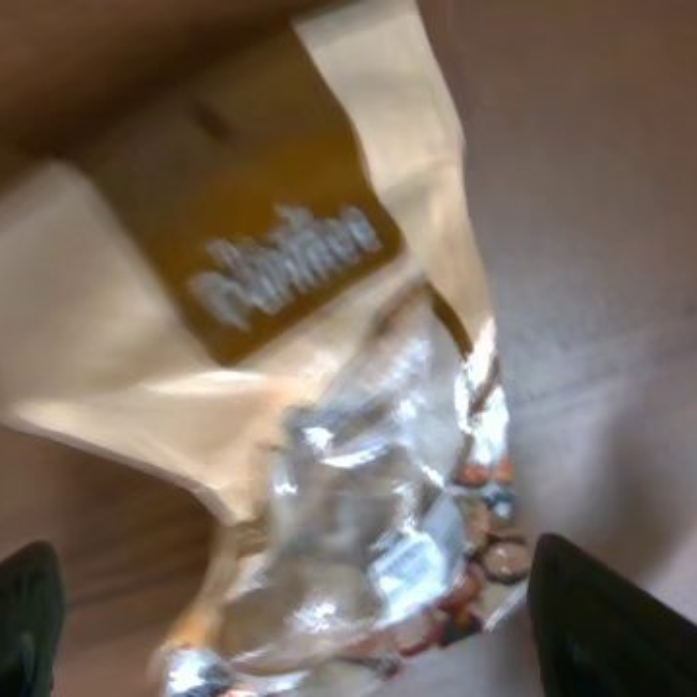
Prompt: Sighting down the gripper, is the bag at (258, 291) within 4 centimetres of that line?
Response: yes

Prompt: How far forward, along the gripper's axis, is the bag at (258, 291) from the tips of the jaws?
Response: around 8.4 centimetres

